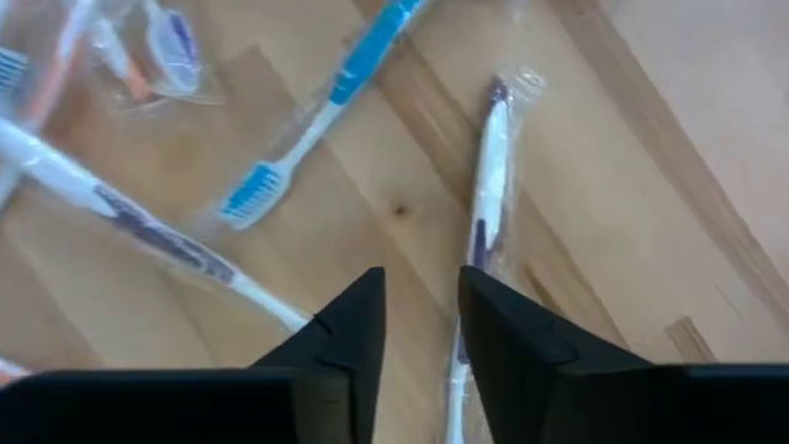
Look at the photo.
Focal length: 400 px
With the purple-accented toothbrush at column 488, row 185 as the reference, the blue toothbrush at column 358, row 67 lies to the left in the picture.
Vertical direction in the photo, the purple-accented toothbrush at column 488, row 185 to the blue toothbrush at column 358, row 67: up.
